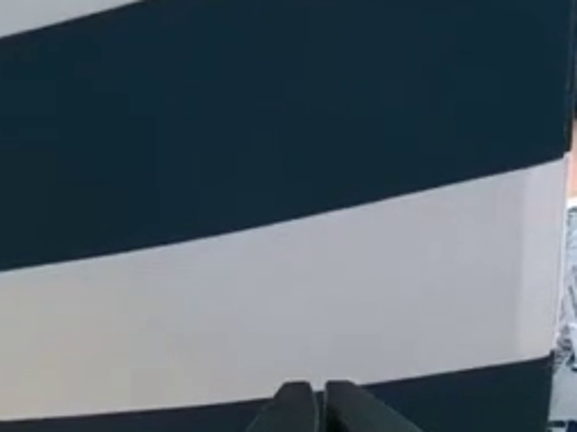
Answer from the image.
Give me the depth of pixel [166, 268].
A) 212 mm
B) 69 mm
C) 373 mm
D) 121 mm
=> A)
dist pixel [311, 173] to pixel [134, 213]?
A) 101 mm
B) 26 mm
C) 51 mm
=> C)
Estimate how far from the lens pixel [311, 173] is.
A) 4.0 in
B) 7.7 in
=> B)
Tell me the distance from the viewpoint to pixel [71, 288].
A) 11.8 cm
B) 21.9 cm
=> B)
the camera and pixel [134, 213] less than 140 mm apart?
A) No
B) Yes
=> A)
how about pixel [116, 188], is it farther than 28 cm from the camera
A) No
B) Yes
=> A)
